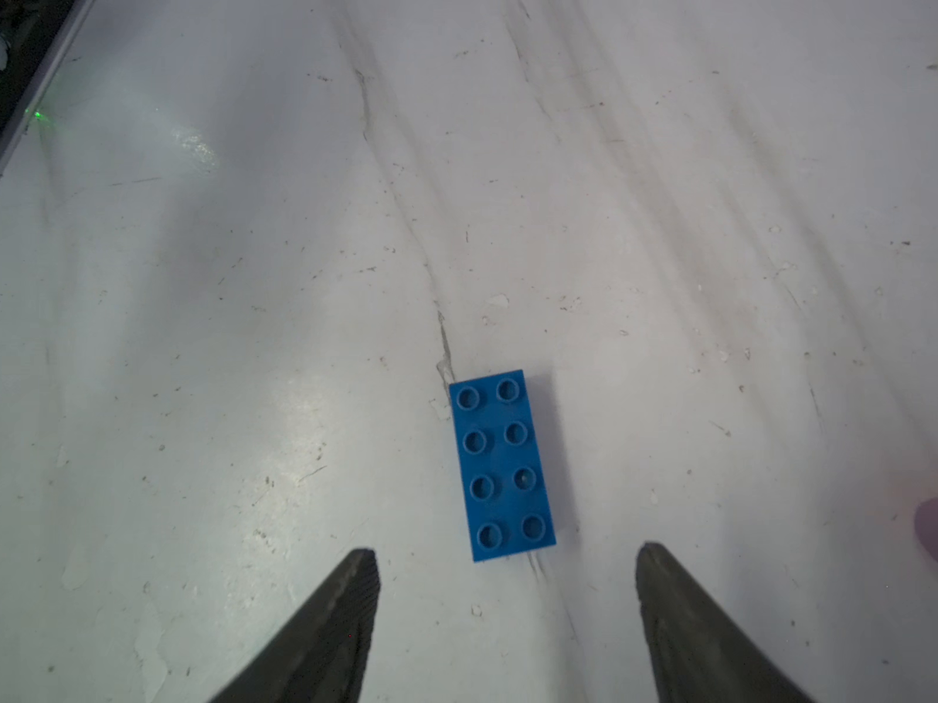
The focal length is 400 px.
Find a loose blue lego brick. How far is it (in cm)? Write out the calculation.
Pixel: (503, 467)
Edge pixels: (461, 473), (540, 457)
Apparent size = sqrt((540 - 461)^2 + (473 - 457)^2) = 81 px
True size ≈ 3.1 cm
Depth = focal length * true size / apparent size = 400 * 3.1 / 81 = 15.3 cm
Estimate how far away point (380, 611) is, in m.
0.16
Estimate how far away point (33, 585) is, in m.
0.17
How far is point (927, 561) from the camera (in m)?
0.16
